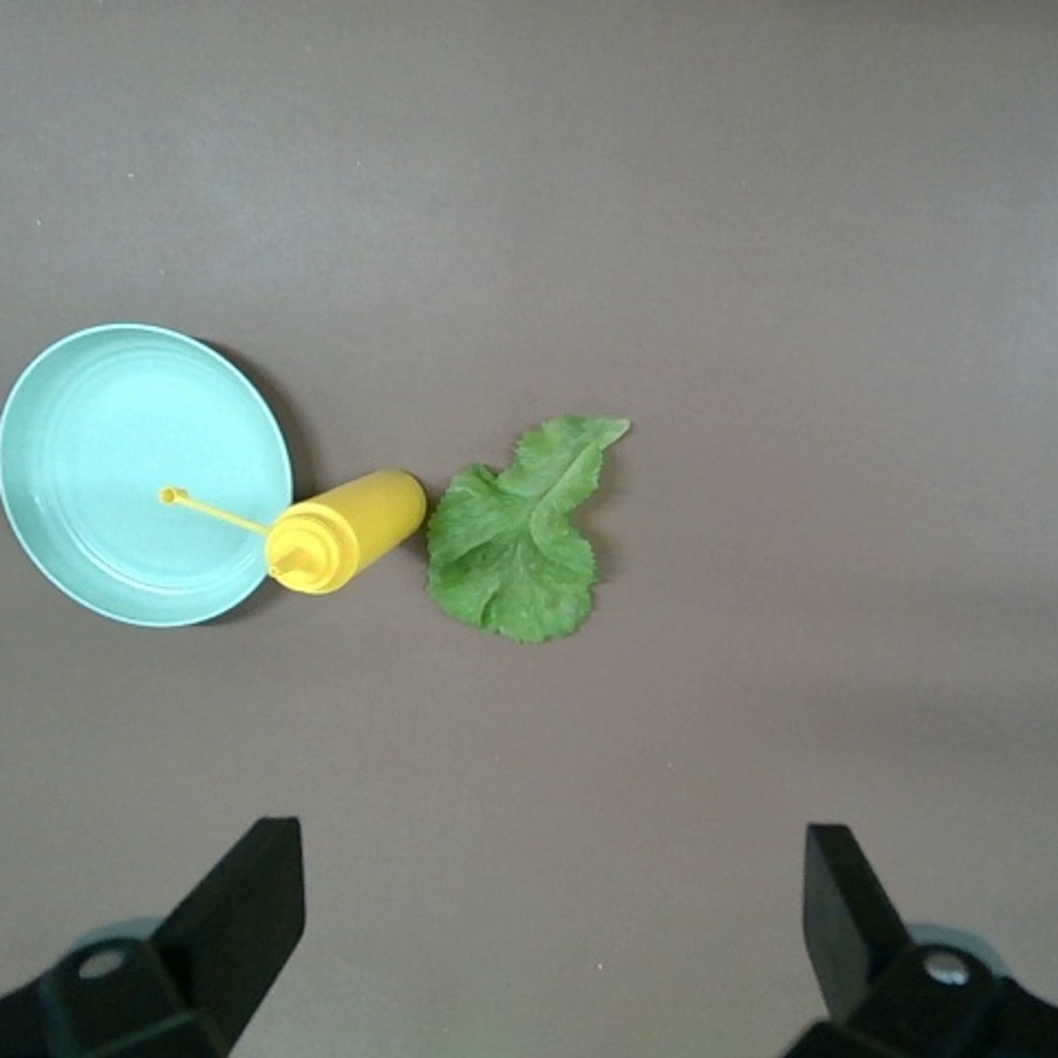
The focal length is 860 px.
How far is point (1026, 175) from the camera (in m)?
0.503
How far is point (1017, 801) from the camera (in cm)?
58.1
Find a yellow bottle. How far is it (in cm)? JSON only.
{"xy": [344, 530], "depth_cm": 43.0}
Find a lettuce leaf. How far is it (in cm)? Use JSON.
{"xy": [519, 530], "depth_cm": 55.2}
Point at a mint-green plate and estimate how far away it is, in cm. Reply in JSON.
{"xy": [131, 477], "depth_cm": 56.9}
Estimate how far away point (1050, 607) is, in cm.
55.3
